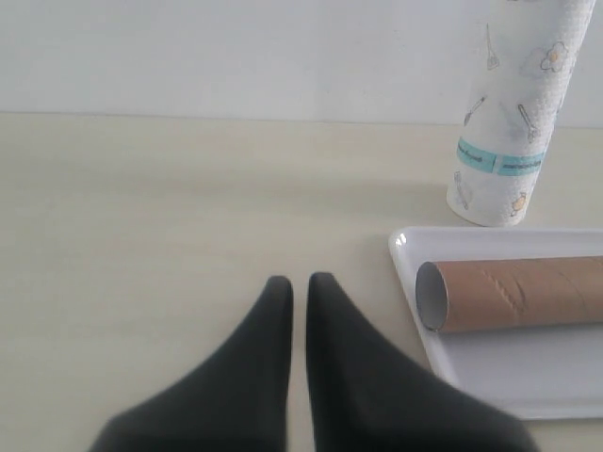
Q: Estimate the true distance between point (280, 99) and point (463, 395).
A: 634 millimetres
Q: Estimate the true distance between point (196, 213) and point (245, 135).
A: 199 millimetres
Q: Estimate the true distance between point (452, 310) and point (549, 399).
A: 82 millimetres
